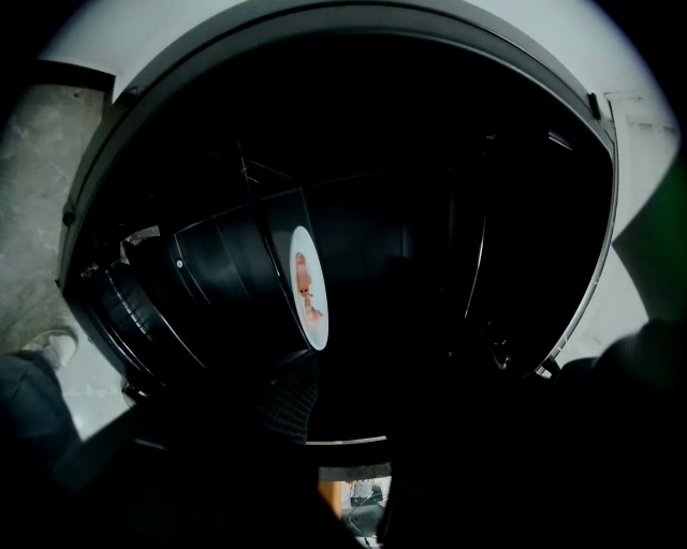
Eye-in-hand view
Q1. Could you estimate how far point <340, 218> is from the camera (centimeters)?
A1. Maybe 34.0 cm.

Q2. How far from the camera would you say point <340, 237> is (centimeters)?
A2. 36.0 cm.

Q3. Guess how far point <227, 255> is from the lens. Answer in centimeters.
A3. Depth: 36.5 cm.

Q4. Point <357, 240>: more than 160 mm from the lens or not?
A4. Yep

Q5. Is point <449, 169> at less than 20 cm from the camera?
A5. Nope

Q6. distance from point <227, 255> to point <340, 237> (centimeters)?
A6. Around 29.8 cm.

